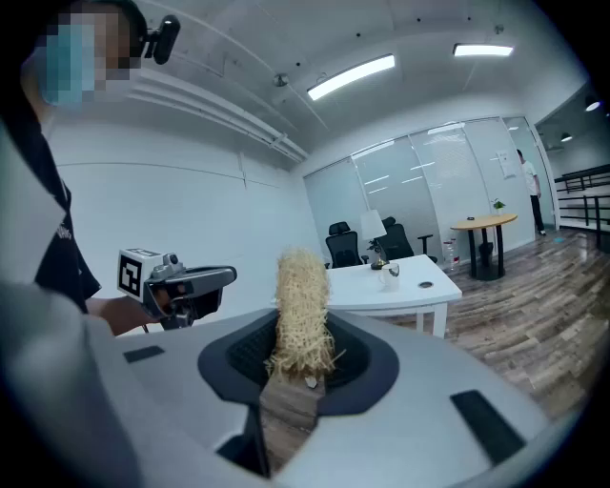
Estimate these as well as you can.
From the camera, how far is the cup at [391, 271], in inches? About 22.1 in from the camera.
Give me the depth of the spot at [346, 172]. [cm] 254.4 cm from the camera.
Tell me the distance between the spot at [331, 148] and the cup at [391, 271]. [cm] Around 285.4 cm, point to point.
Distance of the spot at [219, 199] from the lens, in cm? 161.2 cm, roughly.
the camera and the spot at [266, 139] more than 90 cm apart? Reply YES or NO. YES
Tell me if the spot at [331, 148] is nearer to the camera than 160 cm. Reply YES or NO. NO
